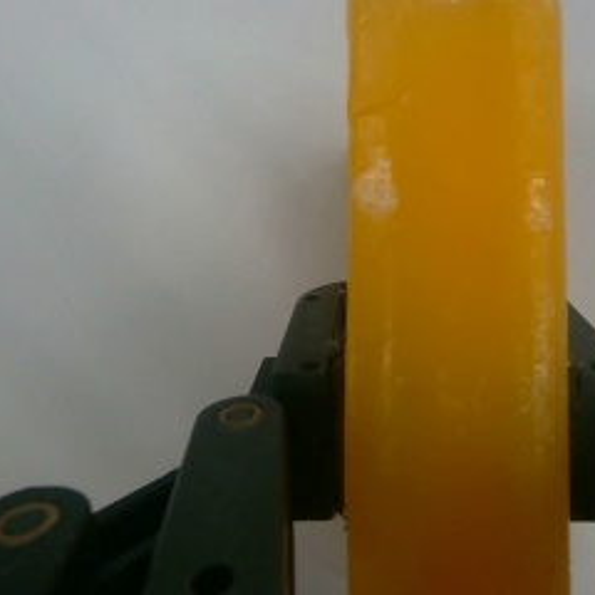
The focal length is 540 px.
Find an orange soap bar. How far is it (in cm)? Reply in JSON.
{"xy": [457, 340], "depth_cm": 6.8}
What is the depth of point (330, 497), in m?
0.077
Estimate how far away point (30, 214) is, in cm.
13.2
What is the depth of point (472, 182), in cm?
6.8
